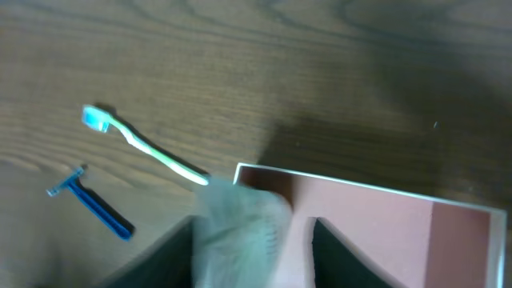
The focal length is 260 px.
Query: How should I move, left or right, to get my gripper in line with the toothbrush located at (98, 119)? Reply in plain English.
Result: I'd say left.
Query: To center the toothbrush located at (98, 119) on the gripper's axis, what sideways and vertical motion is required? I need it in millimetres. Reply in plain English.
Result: You'd move 193 mm left and 35 mm down.
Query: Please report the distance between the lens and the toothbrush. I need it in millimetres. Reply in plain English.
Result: That's 319 mm.
